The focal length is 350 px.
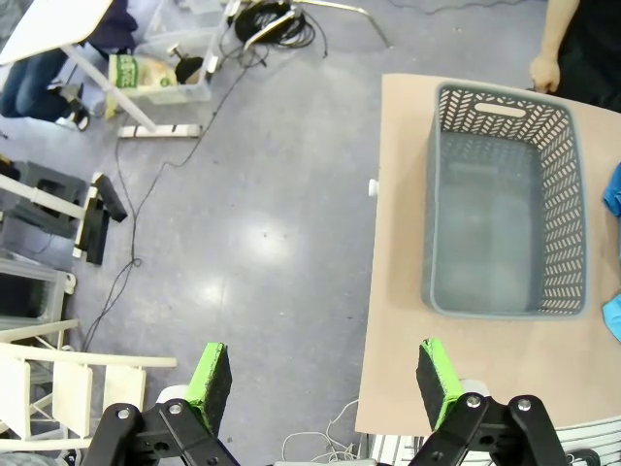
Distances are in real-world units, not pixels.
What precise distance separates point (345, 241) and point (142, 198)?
1003mm

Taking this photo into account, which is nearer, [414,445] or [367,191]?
[414,445]

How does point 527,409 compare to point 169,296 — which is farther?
point 169,296

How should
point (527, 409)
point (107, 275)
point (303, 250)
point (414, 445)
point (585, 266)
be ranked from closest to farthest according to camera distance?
1. point (527, 409)
2. point (585, 266)
3. point (414, 445)
4. point (303, 250)
5. point (107, 275)

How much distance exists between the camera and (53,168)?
69.31 inches

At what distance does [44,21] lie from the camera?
0.821 meters

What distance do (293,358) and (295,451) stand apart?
40.6cm

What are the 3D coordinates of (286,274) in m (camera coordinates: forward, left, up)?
(1.405, 0.095, -0.162)

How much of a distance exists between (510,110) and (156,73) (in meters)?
1.795

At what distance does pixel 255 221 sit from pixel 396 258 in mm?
1031

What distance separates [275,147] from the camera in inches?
60.30

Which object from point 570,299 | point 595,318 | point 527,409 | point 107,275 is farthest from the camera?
point 107,275

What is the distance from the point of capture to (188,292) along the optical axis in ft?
4.766

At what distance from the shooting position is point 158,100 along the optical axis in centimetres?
164.5

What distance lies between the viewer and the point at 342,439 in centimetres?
123.2

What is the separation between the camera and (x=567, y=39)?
58.0 cm

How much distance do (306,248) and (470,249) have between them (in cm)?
96.0

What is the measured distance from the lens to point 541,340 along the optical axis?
0.451 metres

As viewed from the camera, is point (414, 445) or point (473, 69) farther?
point (473, 69)

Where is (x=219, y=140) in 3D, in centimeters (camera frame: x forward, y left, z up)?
(158.5, 42.7, 43.9)

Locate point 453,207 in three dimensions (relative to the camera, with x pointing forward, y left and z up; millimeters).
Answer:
(507, -218, 40)

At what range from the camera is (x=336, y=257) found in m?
1.390

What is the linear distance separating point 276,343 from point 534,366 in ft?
3.468
